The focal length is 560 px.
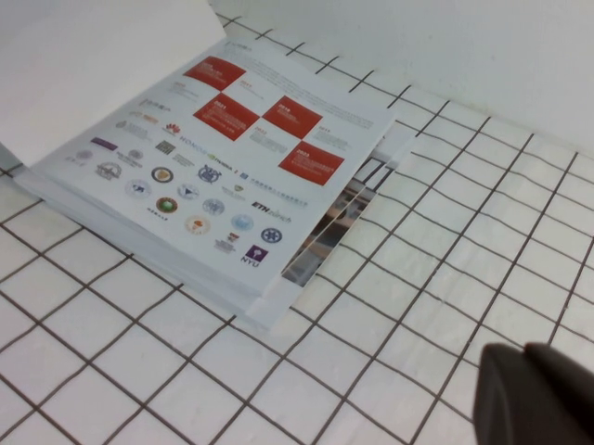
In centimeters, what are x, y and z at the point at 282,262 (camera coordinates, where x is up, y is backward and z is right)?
(-2.1, -42.7, -1.0)

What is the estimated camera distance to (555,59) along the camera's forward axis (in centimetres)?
55.1

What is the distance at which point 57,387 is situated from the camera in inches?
13.76

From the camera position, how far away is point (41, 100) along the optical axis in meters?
0.452

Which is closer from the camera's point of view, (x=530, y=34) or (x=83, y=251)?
(x=83, y=251)

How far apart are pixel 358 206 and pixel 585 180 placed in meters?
0.245

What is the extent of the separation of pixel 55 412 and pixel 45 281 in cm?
10.1

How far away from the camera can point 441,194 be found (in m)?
0.523

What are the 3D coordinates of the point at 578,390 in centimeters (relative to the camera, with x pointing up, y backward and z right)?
(-2.6, -9.5, 4.7)

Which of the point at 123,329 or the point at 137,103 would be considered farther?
the point at 137,103

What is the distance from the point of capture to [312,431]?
1.153 feet

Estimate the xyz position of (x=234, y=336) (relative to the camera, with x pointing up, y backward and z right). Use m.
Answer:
(-0.071, -0.390, -0.042)

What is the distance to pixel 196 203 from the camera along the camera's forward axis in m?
0.452

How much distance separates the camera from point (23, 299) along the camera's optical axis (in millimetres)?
388

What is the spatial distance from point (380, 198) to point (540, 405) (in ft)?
1.389

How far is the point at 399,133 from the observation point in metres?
0.578

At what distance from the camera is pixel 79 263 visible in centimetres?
41.4

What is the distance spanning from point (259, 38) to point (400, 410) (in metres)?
0.480

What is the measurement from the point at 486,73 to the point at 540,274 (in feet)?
0.795

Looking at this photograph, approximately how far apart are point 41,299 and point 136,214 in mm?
91

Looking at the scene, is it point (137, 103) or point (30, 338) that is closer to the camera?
point (30, 338)
